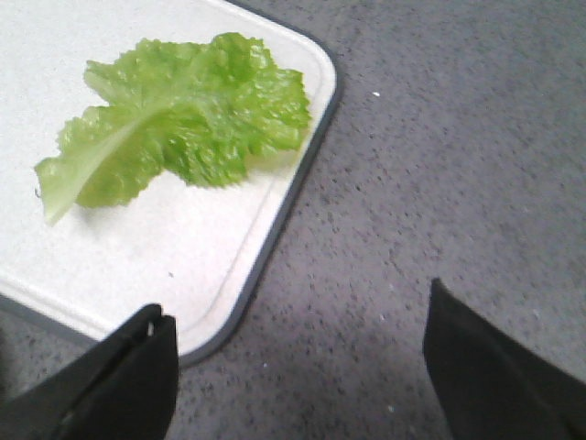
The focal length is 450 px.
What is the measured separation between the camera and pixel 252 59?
0.288 m

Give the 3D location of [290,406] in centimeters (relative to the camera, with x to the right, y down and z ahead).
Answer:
(0.0, 9.6, 22.2)

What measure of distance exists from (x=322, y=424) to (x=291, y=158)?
5.85 inches

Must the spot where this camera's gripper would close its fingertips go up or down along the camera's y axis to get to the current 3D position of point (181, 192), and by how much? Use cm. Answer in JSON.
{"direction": "up", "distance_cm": 4.2}

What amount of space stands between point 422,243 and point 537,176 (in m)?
0.108

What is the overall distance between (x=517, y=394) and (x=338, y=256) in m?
0.189

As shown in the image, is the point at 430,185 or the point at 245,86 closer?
the point at 245,86

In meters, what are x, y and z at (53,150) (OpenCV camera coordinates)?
(-0.132, -0.033, 0.254)

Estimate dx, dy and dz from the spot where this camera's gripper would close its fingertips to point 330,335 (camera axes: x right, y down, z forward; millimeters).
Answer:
(19, 35, 124)

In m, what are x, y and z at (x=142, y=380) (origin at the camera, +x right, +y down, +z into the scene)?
(-0.031, 0.035, 0.094)

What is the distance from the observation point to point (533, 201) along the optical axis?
12.01 inches

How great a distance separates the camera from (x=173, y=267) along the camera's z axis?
23.5 cm

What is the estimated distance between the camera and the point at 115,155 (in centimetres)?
23.7

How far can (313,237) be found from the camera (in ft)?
0.865

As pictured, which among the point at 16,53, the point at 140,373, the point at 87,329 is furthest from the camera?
the point at 16,53

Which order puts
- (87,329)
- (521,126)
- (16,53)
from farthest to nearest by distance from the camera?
1. (521,126)
2. (16,53)
3. (87,329)

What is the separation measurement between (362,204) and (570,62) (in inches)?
9.57

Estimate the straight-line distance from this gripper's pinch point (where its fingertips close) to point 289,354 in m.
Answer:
0.123

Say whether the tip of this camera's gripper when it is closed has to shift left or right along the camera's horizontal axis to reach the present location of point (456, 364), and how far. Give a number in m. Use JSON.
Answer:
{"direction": "right", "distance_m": 0.032}

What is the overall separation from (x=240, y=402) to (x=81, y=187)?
0.130 m

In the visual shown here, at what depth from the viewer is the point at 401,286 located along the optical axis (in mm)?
260

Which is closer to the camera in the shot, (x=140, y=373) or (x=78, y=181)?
(x=140, y=373)

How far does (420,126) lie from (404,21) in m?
0.103

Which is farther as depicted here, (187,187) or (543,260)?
(543,260)

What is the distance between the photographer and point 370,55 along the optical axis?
33.9 cm

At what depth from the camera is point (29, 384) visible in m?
0.205

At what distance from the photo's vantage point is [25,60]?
0.276 meters
